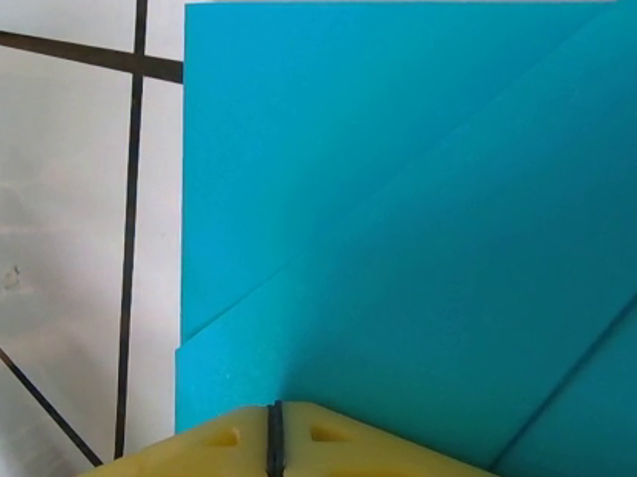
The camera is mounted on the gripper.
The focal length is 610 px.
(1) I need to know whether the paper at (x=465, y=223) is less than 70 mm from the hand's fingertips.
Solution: yes
